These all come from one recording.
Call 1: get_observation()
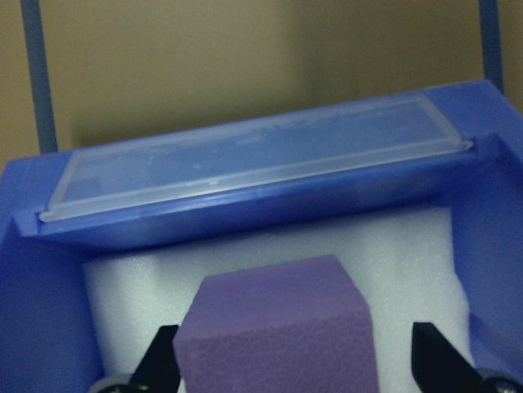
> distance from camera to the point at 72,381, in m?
0.153 metres or so.
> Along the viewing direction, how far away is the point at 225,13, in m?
Around 0.190 metres.
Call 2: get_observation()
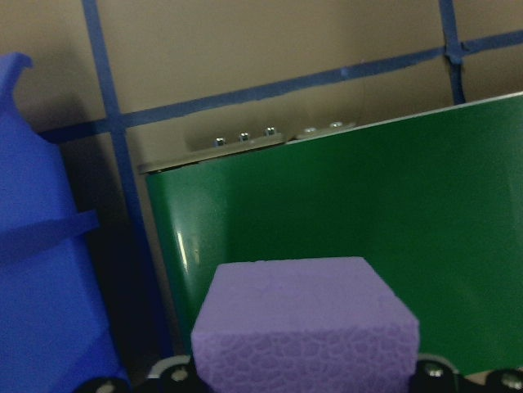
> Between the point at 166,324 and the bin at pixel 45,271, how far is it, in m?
Straight line: 0.101 metres.
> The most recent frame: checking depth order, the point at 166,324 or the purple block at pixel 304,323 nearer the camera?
The purple block at pixel 304,323, by the look of it.
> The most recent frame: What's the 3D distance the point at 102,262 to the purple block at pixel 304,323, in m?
Roughly 0.216 metres in a straight line.
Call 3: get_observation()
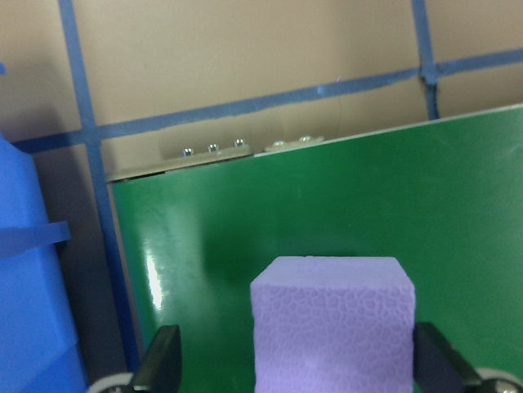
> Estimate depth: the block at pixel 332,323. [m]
Roughly 0.146 metres.
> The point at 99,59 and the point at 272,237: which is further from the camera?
The point at 99,59 is farther.
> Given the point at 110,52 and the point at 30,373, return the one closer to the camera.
Should be the point at 30,373.
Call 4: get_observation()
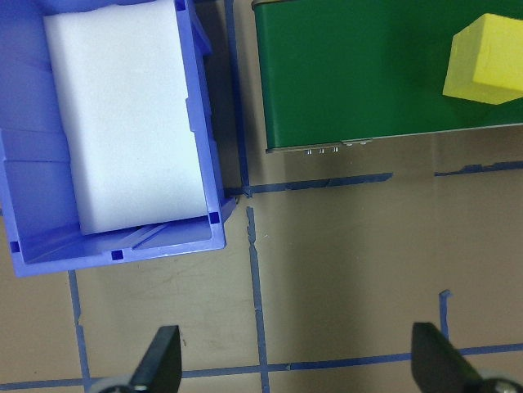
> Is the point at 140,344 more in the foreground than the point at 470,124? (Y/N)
N.
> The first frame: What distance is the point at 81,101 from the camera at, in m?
0.198 metres from the camera.
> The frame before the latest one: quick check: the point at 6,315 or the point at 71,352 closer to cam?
That would be the point at 6,315.
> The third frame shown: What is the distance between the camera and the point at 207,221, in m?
About 0.200 metres.
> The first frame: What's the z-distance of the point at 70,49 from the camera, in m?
I'd say 0.195 metres.
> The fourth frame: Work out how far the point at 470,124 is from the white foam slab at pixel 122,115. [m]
Somewhere around 0.381 metres.
